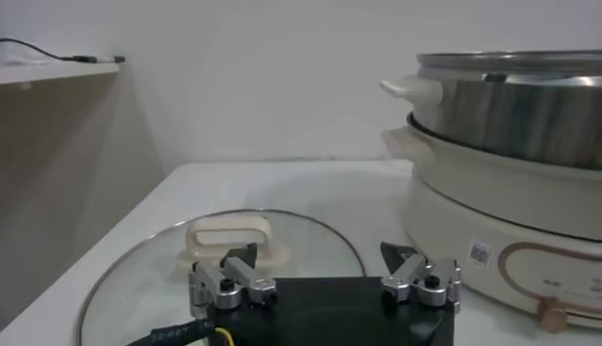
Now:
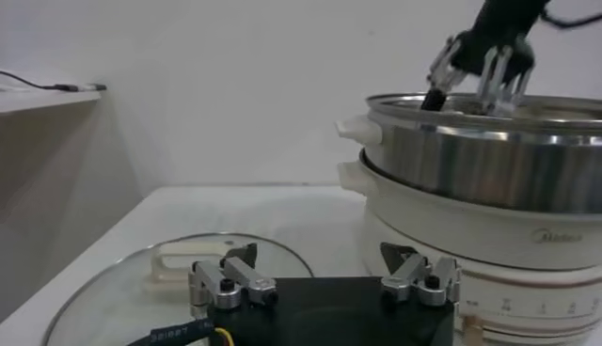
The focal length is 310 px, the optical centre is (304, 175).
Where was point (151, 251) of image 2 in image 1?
[185, 227]
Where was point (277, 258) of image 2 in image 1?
[314, 235]
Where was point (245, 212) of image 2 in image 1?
[275, 187]
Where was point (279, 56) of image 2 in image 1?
[307, 20]
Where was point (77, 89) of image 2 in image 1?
[96, 61]
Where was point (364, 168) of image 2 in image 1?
[416, 133]
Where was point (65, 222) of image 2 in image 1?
[90, 201]
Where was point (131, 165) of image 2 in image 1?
[153, 141]
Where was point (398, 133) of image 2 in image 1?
[461, 87]
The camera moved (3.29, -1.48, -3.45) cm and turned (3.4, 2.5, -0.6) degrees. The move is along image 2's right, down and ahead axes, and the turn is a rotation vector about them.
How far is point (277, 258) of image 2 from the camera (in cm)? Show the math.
Match in image 1: (314, 235)
Lens distortion: small
With the camera's turn undone = (314, 235) rotated by (-3.4, -2.5, 0.6) degrees = (300, 254)
Shift in x = 300 - 277 = 23 px
Pixels from centre = 300 - 304 = -4 px
Depth = (focal length * move right - pixels from centre * move ahead) / shift = (310 * 3.29 - (-4) * (-3.45)) / 23 = (1019.9 - 13.8) / 23 = 1006.1 / 23 = 43.7 cm
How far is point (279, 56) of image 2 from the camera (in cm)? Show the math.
Match in image 1: (307, 20)
Lens distortion: small
With the camera's turn undone = (307, 20) rotated by (-3.4, -2.5, 0.6) degrees = (295, 42)
Shift in x = 295 - 279 = 16 px
Pixels from centre = 295 - 304 = -9 px
Depth = (focal length * move right - pixels from centre * move ahead) / shift = (310 * 3.29 - (-9) * (-3.45)) / 16 = (1019.9 - 31.05) / 16 = 988.85 / 16 = 61.8 cm
